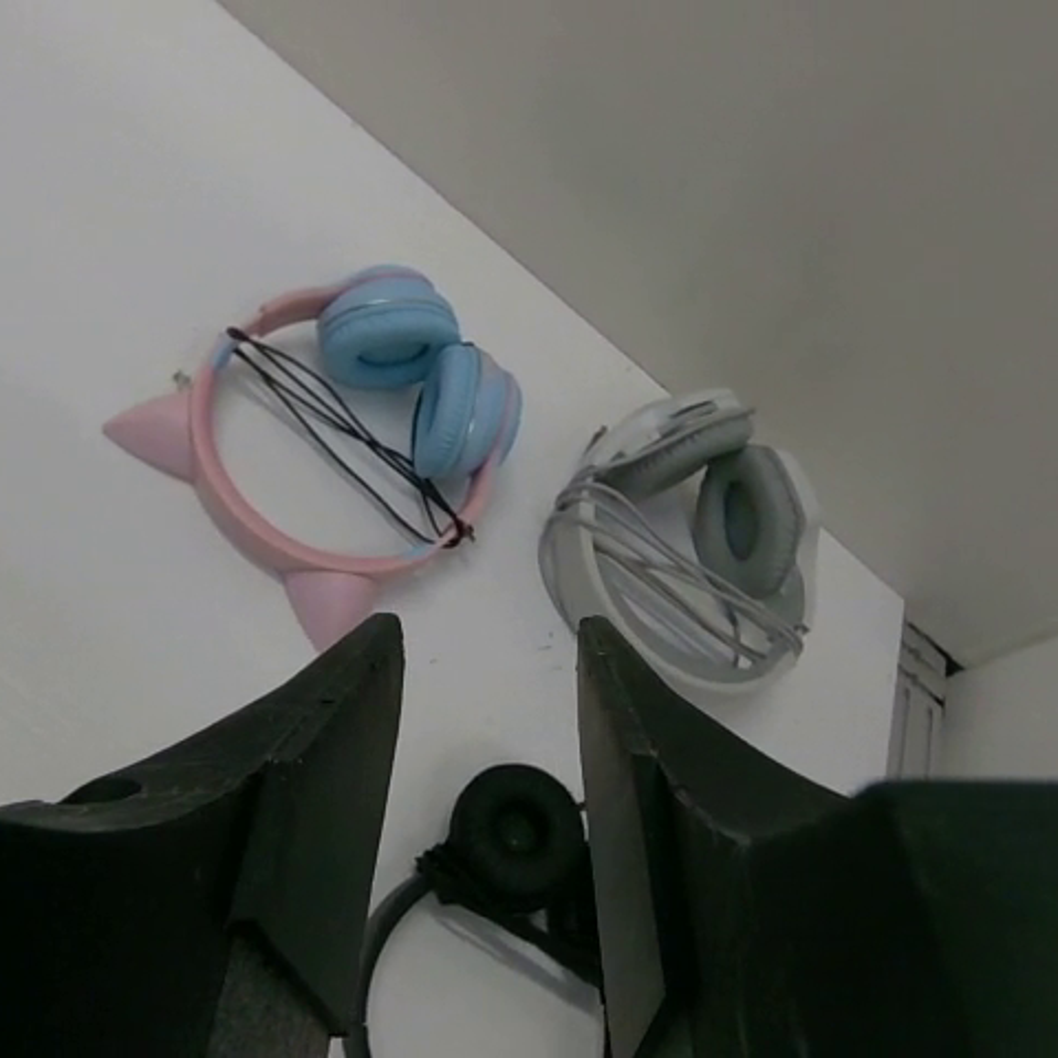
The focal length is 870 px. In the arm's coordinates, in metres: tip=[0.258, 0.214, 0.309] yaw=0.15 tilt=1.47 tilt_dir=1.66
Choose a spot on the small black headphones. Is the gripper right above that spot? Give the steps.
Small black headphones: at (512, 858)
Spot straight below the gripper: (169, 901)
Gap right in the picture ≈ 0.146 m
Gap up in the picture ≈ 0.028 m
Picture right, in the arm's axes = (cos(yaw), sin(yaw)) = (cos(0.15), sin(0.15)) = (0.989, 0.149)
Picture up, in the arm's axes = (-sin(yaw), cos(yaw)) = (-0.149, 0.989)
Move = gap right × picture right + gap up × picture up = 0.146 × (0.989, 0.149) + 0.028 × (-0.149, 0.989) = (0.140, 0.049) m
Goal = tip + move = (0.258, 0.214) + (0.140, 0.049) = (0.398, 0.263) m
Distance to move = √(0.140² + 0.049²) = 0.148 m
Lined up (within 0.02 m)? 0.148 ≥ 0.02, so no
